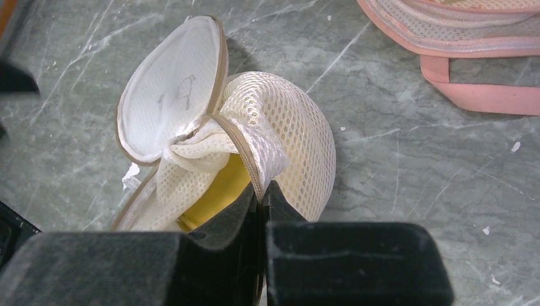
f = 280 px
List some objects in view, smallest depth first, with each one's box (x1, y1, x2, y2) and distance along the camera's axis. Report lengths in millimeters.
1. pink mesh bag: [357, 0, 540, 115], 201 mm
2. yellow object: [178, 154, 250, 231], 249 mm

